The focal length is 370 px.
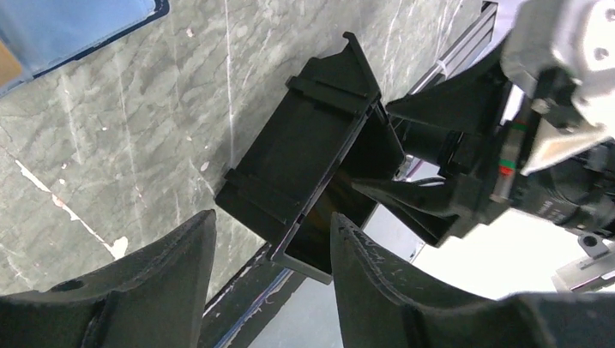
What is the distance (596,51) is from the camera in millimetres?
153

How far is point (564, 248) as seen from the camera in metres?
0.851

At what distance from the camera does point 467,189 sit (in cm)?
19.8

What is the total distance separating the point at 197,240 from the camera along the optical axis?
0.368ft

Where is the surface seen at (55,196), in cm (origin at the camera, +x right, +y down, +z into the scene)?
(-13.8, 1.2, 19.4)

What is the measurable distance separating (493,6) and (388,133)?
0.423 meters

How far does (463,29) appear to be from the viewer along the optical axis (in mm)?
563

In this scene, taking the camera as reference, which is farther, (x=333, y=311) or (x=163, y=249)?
(x=333, y=311)

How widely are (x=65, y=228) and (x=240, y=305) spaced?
222 millimetres

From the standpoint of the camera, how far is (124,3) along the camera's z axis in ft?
0.560

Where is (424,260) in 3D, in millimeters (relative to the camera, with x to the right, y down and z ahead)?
(305, 226, 986)

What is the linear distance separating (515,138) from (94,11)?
217 millimetres

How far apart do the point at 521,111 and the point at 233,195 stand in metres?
0.196

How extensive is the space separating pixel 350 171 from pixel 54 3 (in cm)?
28.5

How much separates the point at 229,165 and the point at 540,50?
8.36 inches

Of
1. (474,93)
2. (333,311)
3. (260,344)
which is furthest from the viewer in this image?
(333,311)

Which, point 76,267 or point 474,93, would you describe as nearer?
point 76,267

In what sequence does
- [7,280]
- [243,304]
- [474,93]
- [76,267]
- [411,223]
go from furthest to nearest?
[243,304] → [411,223] → [474,93] → [76,267] → [7,280]

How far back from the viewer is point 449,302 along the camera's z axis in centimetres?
6.4

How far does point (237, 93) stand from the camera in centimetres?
26.6

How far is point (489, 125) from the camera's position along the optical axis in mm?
269

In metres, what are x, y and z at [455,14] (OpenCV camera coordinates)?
(0.199, -0.217, 0.511)

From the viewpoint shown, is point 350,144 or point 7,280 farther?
point 350,144
